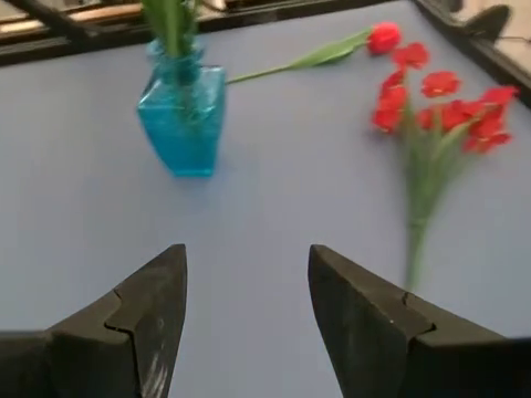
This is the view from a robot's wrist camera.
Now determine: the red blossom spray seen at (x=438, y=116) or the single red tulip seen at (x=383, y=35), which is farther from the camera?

The single red tulip

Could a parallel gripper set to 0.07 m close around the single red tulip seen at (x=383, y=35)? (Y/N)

Y

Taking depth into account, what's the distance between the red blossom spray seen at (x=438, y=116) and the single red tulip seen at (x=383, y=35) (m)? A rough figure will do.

0.16 m

